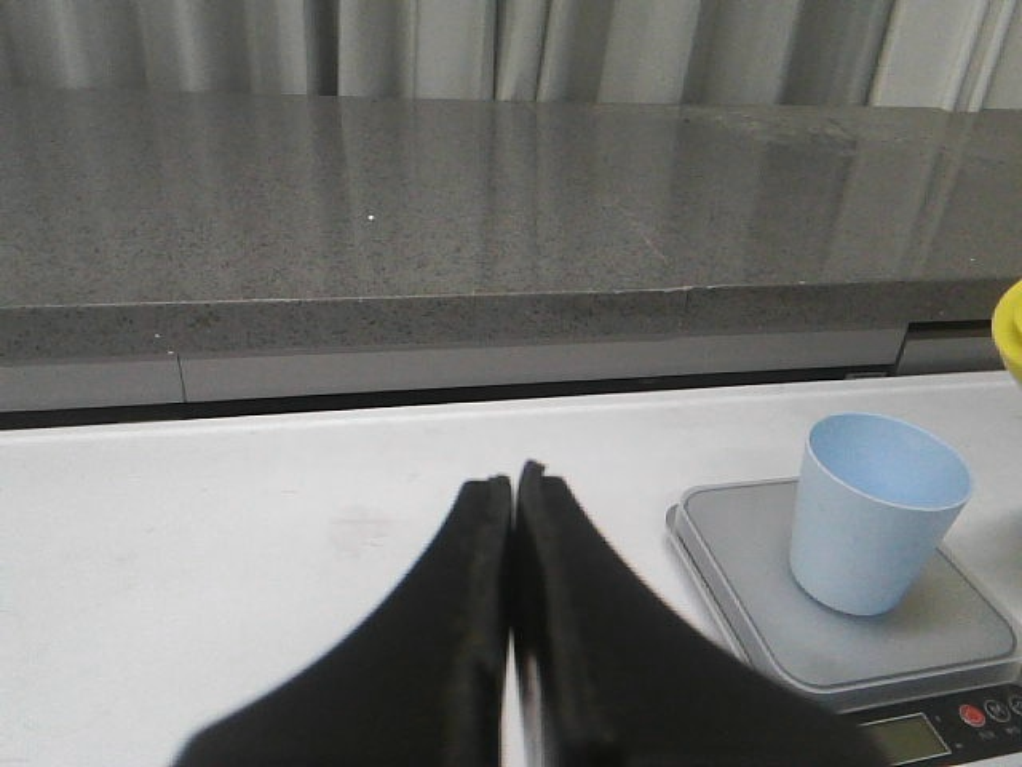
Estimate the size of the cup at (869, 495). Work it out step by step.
Physical size ~ 10.1 cm
Edge pixels: (809, 593), (914, 425)
Size in the image = sqrt((914 - 809)**2 + (593 - 425)**2) = 198 px
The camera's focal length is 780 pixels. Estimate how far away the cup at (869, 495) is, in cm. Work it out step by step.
Distance from the camera = focal length * physical size / size in the image = 780 * 10.1 / 198 = 39.8 cm
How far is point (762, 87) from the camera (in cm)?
121.1
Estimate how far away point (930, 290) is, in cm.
64.4
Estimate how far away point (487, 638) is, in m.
0.078
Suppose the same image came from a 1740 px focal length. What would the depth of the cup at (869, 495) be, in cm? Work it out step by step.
Distance from the camera = focal length * physical size / size in the image = 1740 * 10.1 / 198 = 88.8 cm
